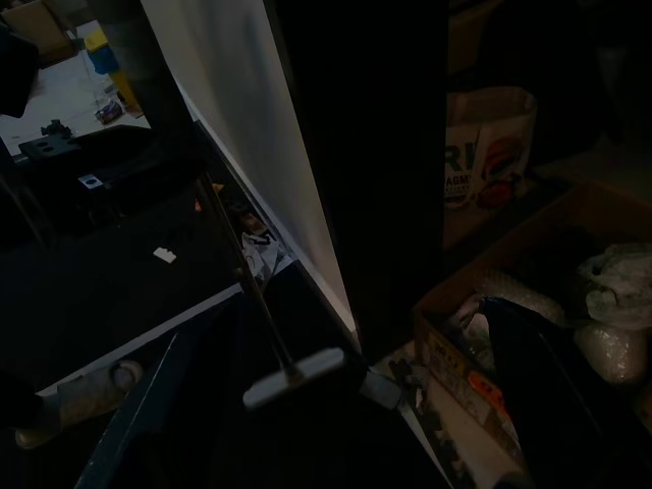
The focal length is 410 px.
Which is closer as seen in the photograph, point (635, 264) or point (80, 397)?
point (635, 264)

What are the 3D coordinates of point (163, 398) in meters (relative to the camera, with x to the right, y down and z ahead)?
(-0.028, 0.027, 0.070)

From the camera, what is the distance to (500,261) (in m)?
0.744

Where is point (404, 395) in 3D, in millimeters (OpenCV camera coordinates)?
(137, 269, 724)

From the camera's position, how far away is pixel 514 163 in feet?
2.870

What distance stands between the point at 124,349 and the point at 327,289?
1.681 ft

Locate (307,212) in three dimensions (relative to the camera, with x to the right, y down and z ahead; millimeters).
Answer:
(-31, -47, 640)

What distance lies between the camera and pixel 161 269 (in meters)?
1.099

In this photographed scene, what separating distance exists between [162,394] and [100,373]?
96.4 cm

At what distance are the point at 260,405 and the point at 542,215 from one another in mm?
622

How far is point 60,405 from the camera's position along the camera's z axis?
826 millimetres

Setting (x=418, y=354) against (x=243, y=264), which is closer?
(x=243, y=264)

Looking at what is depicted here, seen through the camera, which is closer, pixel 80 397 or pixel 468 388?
pixel 468 388

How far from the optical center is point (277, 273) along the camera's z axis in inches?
38.85

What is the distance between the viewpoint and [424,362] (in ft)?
2.424

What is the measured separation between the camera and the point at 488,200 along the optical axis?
0.906 meters

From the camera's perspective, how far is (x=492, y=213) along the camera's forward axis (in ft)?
3.028

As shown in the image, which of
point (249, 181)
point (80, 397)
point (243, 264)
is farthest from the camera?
point (249, 181)

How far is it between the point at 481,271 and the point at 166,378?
719 mm

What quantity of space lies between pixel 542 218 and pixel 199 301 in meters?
0.772

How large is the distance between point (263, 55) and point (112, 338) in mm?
815

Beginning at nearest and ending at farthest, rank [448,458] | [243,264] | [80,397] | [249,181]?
[243,264] → [448,458] → [80,397] → [249,181]

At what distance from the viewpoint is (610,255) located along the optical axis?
66.7 cm
